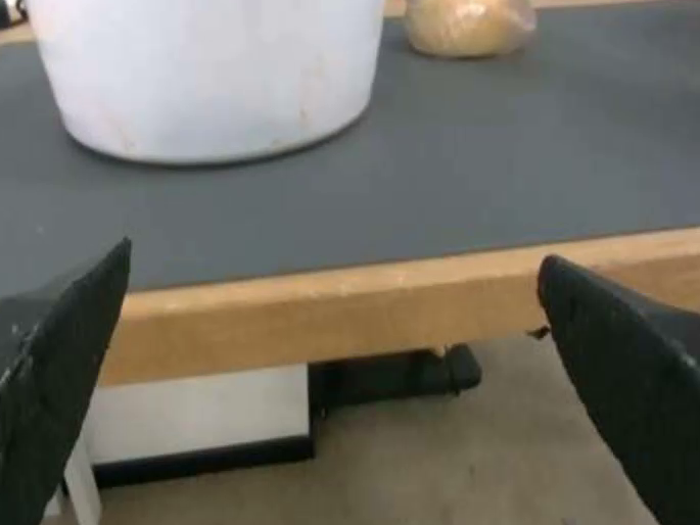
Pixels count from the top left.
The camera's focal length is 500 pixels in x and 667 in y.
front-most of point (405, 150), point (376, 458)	Point (405, 150).
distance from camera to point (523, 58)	0.430 m.
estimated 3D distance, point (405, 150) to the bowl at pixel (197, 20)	0.126 m.
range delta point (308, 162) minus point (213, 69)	0.040 m.
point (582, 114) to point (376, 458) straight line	0.922 m.
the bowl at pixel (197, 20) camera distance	0.221 m.
